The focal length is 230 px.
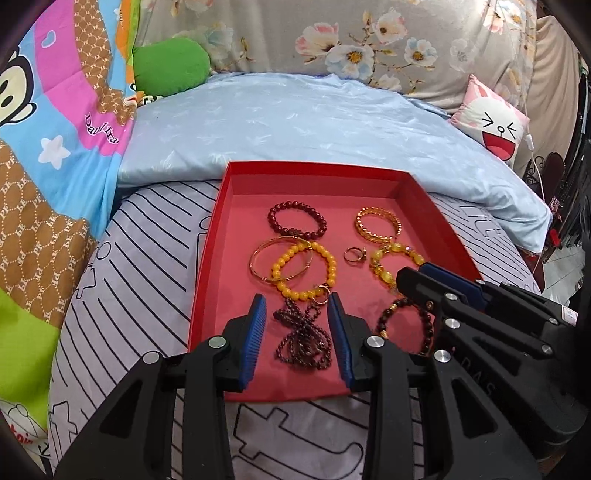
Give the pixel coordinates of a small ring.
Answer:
[354,255]

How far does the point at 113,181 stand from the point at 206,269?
24.7cm

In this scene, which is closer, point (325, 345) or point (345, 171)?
point (325, 345)

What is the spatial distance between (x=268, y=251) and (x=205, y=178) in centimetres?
14.9

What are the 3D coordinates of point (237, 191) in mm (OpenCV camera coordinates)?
(-73, -61, 275)

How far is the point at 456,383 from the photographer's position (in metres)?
0.048

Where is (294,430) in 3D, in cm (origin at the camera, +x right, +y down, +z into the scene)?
(-0.1, 13.2, 11.7)

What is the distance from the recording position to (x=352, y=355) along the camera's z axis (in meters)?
0.073

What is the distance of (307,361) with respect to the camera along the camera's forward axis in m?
0.150

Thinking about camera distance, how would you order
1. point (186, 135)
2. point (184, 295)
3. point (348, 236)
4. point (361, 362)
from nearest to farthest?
point (361, 362) → point (184, 295) → point (348, 236) → point (186, 135)

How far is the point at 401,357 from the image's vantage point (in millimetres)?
65

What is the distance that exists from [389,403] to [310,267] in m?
0.170

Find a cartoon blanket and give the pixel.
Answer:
(44,148)

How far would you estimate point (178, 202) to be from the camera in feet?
0.869

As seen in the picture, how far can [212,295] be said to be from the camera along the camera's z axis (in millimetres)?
167

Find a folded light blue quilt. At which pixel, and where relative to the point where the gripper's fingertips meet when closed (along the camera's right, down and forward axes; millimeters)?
(296, 122), offset (1, -261, 265)

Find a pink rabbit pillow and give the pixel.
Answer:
(494, 126)

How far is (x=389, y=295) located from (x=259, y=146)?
0.861 feet

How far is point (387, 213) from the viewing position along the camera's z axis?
0.898 ft

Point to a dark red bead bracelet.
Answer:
(297, 223)

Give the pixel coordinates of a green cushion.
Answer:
(170, 67)

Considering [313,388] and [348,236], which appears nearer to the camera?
[313,388]

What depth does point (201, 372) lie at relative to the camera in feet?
0.198
